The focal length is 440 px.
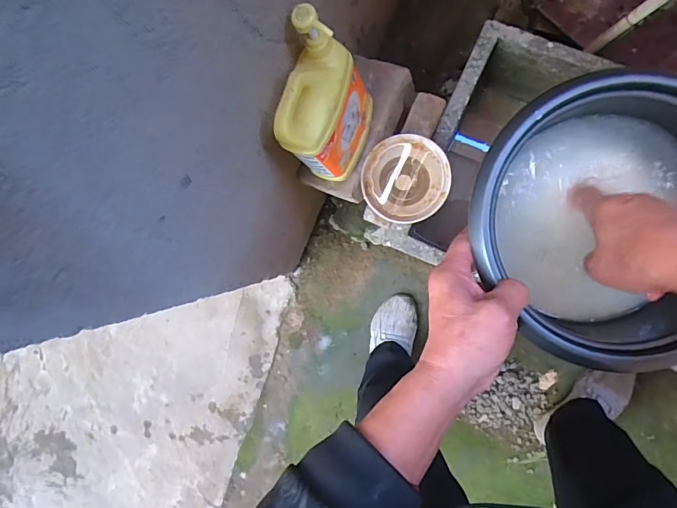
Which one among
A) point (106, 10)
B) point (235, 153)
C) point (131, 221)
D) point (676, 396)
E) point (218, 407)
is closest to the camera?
point (106, 10)

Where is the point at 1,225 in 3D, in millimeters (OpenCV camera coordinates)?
(-194, -17, 253)

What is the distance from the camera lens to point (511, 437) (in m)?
0.995

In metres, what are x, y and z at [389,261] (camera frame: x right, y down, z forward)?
(0.116, 0.017, 0.999)

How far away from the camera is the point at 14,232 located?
265 mm

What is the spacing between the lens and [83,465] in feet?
3.897

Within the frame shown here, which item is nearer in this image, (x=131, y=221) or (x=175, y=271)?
(x=131, y=221)

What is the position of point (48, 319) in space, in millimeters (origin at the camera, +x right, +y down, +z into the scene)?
(-211, 48, 319)

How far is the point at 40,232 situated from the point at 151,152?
113mm

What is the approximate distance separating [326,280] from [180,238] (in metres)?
0.607

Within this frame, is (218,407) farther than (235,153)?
Yes

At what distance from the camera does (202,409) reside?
3.748ft

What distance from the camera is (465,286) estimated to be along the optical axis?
0.339 metres

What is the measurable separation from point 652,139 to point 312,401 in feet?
2.968

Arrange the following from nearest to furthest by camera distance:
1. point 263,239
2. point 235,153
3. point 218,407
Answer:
point 235,153 < point 263,239 < point 218,407

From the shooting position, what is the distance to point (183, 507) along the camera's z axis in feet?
3.793

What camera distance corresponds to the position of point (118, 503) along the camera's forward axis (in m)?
1.180

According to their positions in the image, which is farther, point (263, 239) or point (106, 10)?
point (263, 239)

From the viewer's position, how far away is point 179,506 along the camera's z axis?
3.811ft

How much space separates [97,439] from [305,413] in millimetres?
589

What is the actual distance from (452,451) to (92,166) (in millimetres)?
985

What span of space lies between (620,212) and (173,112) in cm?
36.9

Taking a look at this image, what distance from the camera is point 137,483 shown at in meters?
1.178
